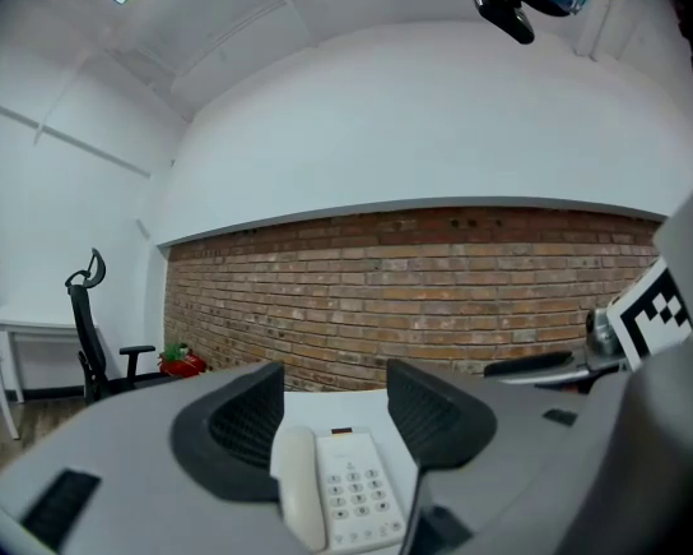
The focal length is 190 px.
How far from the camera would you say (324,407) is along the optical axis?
48.4 centimetres

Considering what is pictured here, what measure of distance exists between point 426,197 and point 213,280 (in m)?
1.345

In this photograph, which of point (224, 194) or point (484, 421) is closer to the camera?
point (484, 421)

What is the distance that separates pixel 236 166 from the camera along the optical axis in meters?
1.004

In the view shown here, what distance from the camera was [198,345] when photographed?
45.35 inches

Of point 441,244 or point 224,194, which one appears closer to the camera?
point 441,244

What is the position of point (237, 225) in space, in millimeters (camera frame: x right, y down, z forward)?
(-599, -286, 943)

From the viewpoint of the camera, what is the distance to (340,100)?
31.66 inches

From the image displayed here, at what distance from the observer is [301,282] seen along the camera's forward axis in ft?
3.025

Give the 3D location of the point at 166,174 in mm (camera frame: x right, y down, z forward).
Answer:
(-1892, -1079, 1381)

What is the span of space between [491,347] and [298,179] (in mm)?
1095

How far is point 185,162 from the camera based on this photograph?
4.289 feet

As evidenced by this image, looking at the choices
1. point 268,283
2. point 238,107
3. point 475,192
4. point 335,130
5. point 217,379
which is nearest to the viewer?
point 217,379

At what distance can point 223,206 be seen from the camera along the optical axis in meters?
0.993

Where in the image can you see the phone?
(340, 489)

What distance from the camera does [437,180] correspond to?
0.631m

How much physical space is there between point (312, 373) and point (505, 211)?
3.663ft

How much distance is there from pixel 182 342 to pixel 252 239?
1.099 meters
